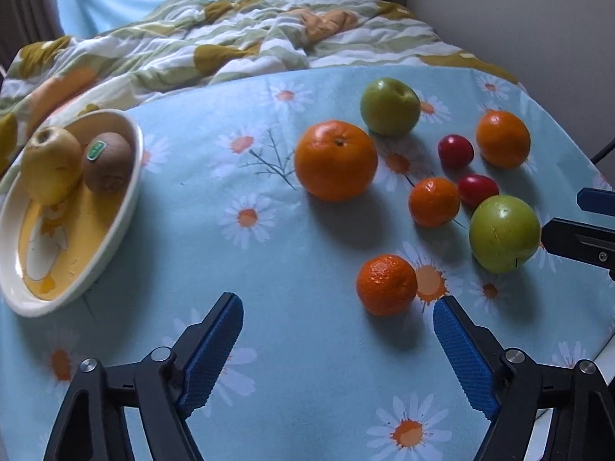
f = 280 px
(1) Which side of the frame, right or left, would you cut away to lose the small bumpy orange mandarin at (386,280) while keeping the brown stickered kiwi at (107,155)?
Solution: right
(2) Measured horizontally, which is nearer the left border of the photo: the small bumpy orange mandarin at (386,280) or the brown stickered kiwi at (107,155)?
Solution: the brown stickered kiwi
